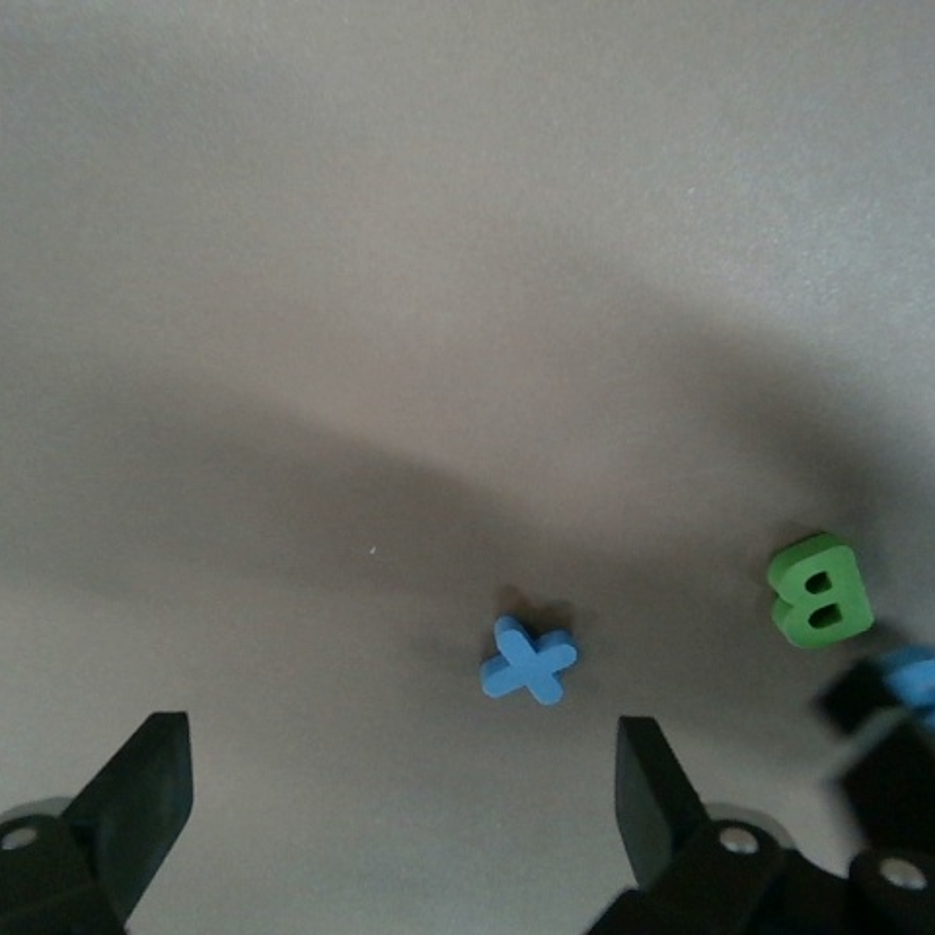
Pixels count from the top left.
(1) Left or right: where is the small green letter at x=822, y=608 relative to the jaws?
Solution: right
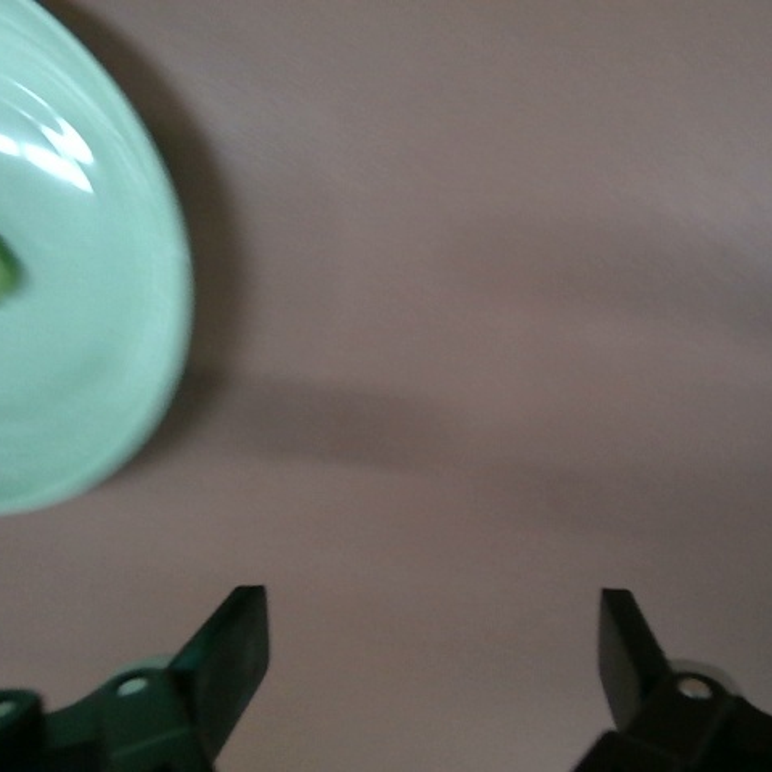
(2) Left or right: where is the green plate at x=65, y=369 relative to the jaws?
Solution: left
